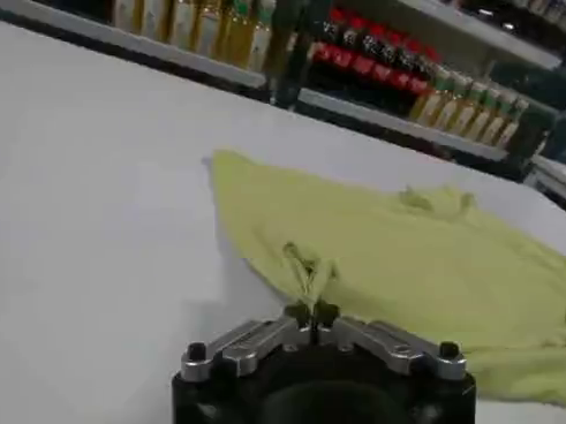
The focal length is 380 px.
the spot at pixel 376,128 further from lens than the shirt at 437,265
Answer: yes
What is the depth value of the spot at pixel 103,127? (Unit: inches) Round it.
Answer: It's about 16 inches away.
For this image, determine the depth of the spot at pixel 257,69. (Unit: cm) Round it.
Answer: 113 centimetres, roughly.
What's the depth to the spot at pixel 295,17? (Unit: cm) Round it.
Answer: Close to 101 centimetres.
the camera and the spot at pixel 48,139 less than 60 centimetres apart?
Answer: yes
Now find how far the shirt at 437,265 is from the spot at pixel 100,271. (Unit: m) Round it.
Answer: About 0.32 metres, straight-line.
